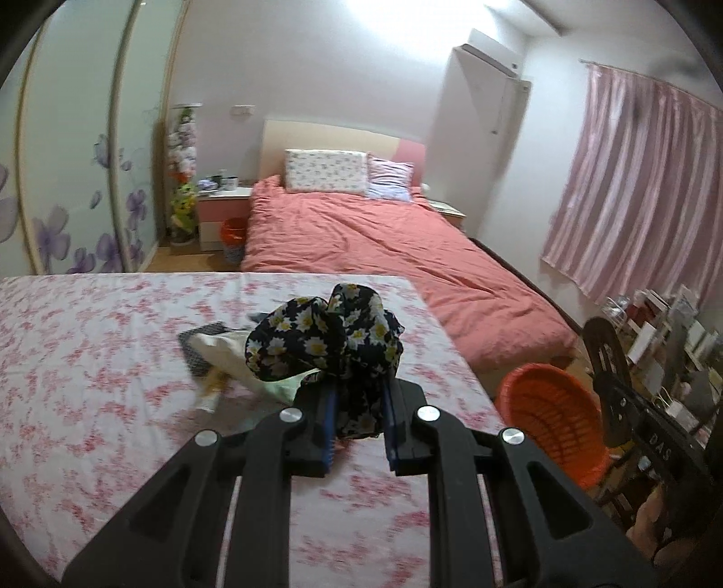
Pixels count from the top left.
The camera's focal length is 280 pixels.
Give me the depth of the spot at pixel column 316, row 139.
The camera is 2007 millimeters from the spot at pixel column 316, row 139.
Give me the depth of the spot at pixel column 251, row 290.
The camera is 479 millimeters from the spot at pixel column 251, row 290.
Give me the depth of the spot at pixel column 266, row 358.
The camera is 103 millimeters from the spot at pixel column 266, row 358.
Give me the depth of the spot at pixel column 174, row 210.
The camera is 1832 millimeters from the spot at pixel column 174, row 210.
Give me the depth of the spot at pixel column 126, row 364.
The camera is 276 millimeters from the spot at pixel column 126, row 364.
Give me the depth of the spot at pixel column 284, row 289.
The camera is 501 millimeters from the spot at pixel column 284, row 289.
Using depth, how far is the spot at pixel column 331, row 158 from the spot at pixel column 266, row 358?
Somewhere around 2238 millimeters.
